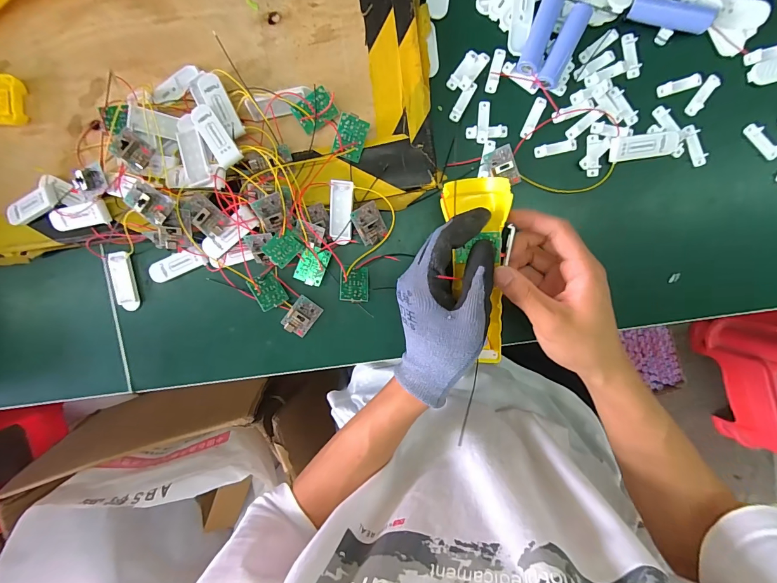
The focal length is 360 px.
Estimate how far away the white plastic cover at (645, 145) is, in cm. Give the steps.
Edge pixels: (609, 150), (682, 140)
Physical size ≈ 6.5 cm
Apparent size = √((682 − 609)² + (150 − 140)²) = 74 px
Distance = focal length × physical size ÷ apparent size = 360 × 6.5 ÷ 74 = 31.6 cm
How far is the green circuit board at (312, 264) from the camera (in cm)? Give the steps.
Edge pixels: (319, 247), (305, 284)
Physical size ≈ 3.7 cm
Apparent size = √((319 − 305)² + (284 − 247)²) = 40 px
Distance = focal length × physical size ÷ apparent size = 360 × 3.7 ÷ 40 = 33.3 cm
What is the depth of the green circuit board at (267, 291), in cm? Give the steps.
Edge pixels: (259, 275), (277, 307)
Physical size ≈ 3.5 cm
Apparent size = √((277 − 259)² + (307 − 275)²) = 37 px
Distance = focal length × physical size ÷ apparent size = 360 × 3.5 ÷ 37 = 34.1 cm
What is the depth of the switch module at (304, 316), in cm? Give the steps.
Edge pixels: (313, 301), (289, 332)
Physical size ≈ 3.8 cm
Apparent size = √((313 − 289)² + (332 − 301)²) = 39 px
Distance = focal length × physical size ÷ apparent size = 360 × 3.8 ÷ 39 = 35.1 cm
